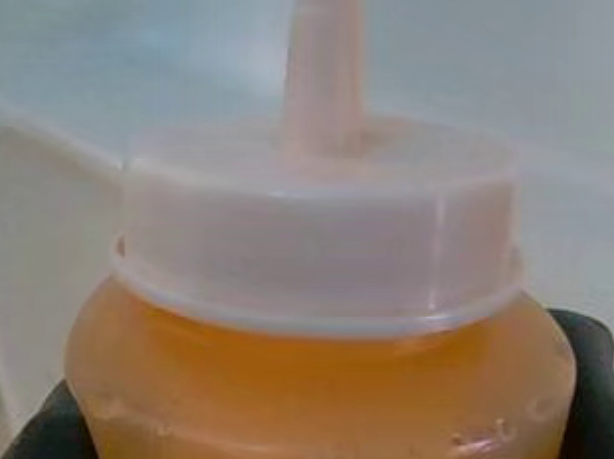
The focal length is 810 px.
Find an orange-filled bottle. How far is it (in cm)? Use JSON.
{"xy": [321, 382], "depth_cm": 6.1}
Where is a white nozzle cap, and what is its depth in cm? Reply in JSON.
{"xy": [321, 224], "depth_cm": 5.6}
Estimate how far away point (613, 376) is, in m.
0.07
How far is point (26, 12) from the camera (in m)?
0.24
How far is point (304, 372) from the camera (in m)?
0.06
